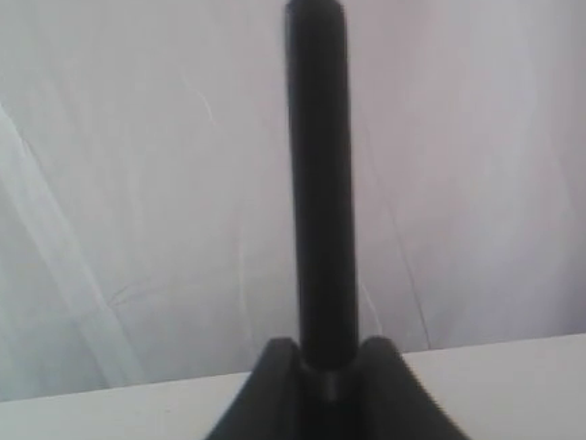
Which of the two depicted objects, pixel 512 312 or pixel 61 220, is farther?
pixel 61 220

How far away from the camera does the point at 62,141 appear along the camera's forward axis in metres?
0.773

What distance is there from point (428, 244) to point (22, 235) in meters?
0.517

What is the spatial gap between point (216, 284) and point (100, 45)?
289 mm

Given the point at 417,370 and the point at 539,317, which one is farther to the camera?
the point at 539,317

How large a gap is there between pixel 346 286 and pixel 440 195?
0.546 meters

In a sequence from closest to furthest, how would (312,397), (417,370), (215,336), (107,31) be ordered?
(312,397)
(417,370)
(107,31)
(215,336)

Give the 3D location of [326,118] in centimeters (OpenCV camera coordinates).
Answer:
(0.5, -1.5, 9.6)

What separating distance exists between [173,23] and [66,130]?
0.196m

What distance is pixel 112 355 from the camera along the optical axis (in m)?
0.888

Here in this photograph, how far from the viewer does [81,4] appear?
0.688m

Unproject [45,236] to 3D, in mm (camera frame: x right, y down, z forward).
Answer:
(-308, 21, 845)

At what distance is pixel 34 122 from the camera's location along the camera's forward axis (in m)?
0.777

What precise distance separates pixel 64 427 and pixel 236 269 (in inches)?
9.46

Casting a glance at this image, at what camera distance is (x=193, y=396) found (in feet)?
2.208

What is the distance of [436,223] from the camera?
2.109 feet

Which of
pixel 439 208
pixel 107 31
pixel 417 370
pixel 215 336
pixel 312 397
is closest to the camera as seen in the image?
pixel 312 397

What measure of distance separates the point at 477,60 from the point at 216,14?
249 millimetres

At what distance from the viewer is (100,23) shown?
0.689 metres

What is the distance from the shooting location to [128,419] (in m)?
0.673

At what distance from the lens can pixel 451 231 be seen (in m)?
0.640

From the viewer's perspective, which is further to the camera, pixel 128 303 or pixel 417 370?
pixel 128 303

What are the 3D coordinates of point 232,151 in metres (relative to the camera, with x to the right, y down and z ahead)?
(-0.063, -0.071, 0.698)
